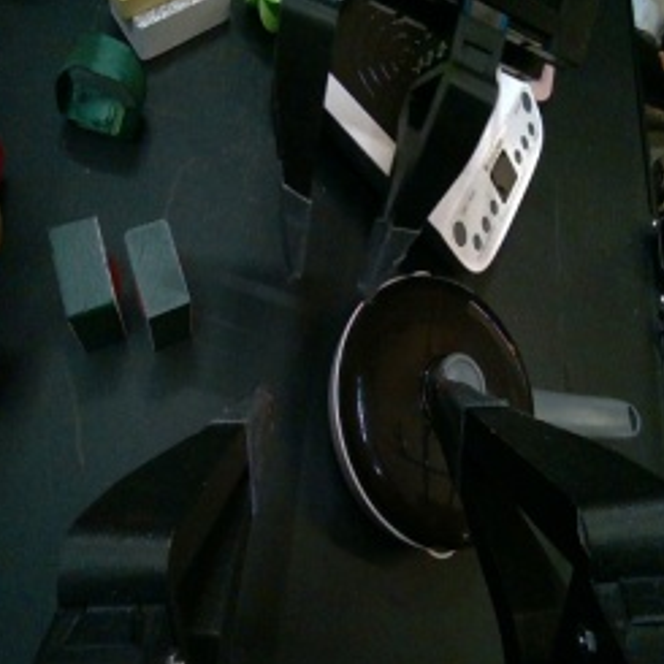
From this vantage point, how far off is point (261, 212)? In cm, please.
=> It's about 25.4 cm away.
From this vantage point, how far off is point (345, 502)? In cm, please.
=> It's about 22.7 cm away.
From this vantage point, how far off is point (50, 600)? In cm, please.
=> It's about 18.0 cm away.
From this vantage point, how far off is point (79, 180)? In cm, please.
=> It's about 22.7 cm away.
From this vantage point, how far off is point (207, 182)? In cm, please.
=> It's about 24.9 cm away.
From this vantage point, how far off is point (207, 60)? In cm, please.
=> It's about 27.0 cm away.
